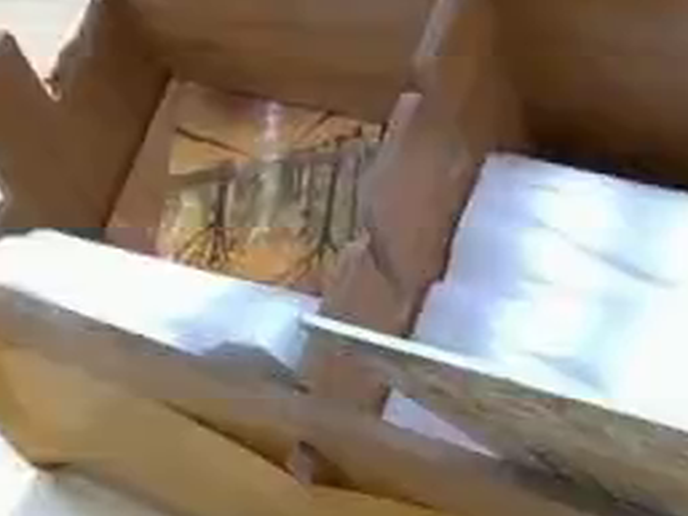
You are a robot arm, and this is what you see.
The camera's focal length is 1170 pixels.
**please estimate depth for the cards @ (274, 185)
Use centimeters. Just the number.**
24.8

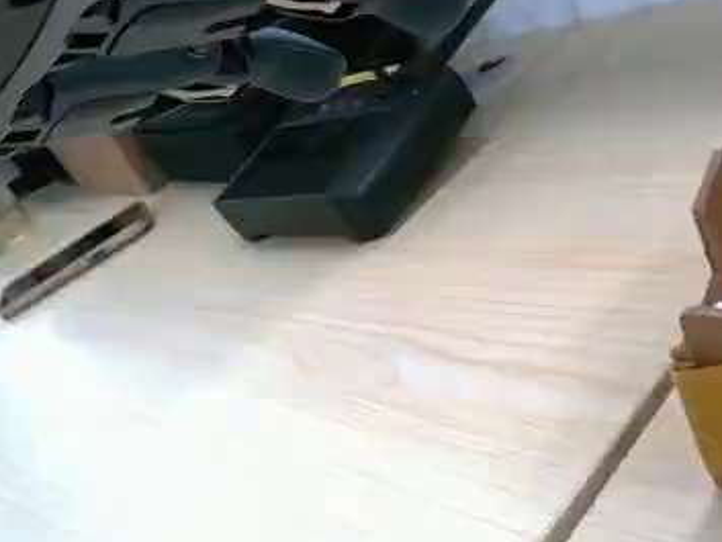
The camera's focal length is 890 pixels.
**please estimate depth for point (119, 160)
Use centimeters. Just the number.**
97.1

